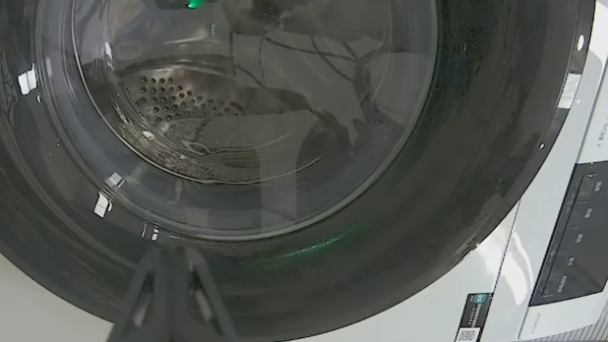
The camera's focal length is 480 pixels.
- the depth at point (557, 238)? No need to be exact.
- 43 centimeters
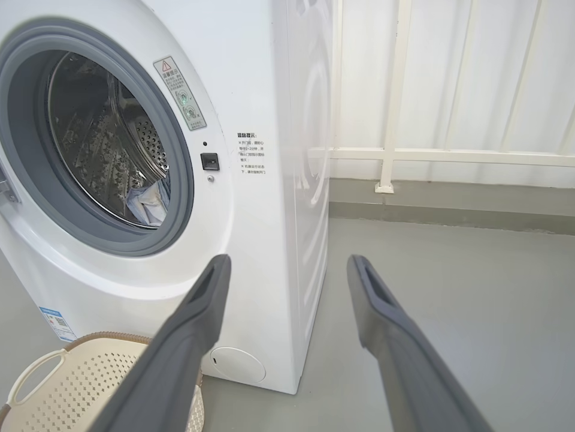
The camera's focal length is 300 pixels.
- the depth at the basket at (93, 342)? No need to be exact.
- 52 centimeters
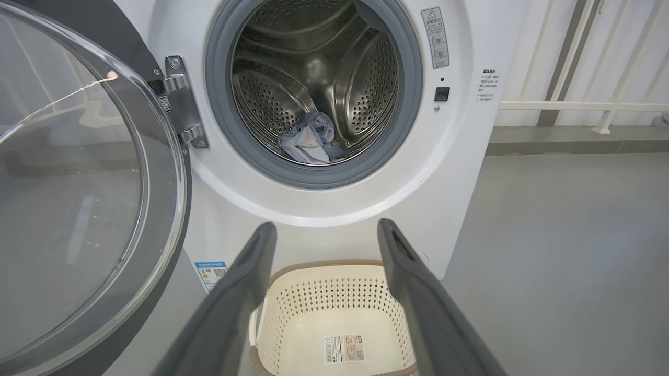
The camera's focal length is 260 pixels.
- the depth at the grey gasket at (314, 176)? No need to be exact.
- 45 centimeters
